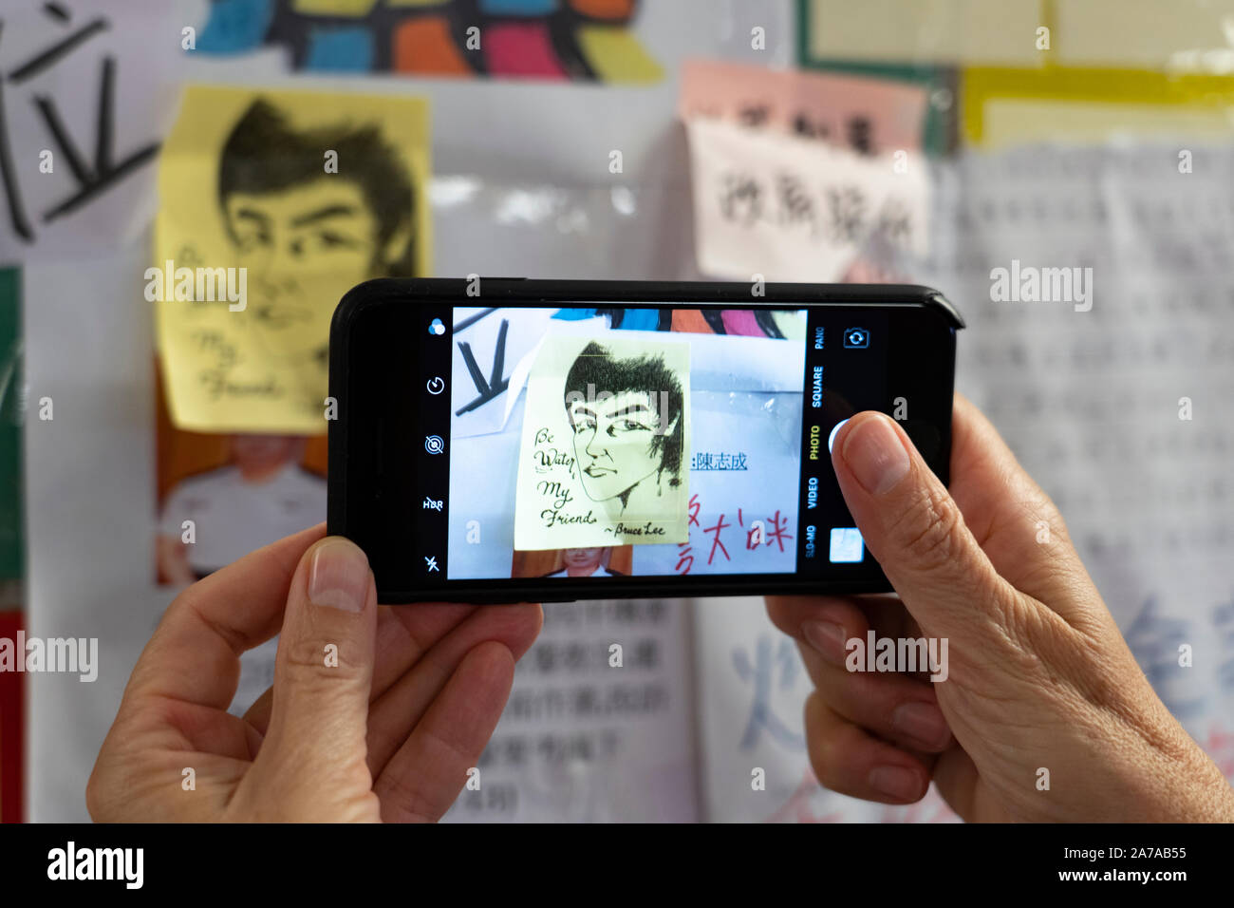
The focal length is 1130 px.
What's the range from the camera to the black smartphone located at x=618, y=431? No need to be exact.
255mm
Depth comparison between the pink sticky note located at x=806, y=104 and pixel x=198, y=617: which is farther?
the pink sticky note located at x=806, y=104
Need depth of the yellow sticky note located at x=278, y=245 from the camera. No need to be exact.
324mm
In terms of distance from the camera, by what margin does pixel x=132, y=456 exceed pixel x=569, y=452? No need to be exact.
68mm
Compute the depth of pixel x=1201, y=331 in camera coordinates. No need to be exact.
385mm
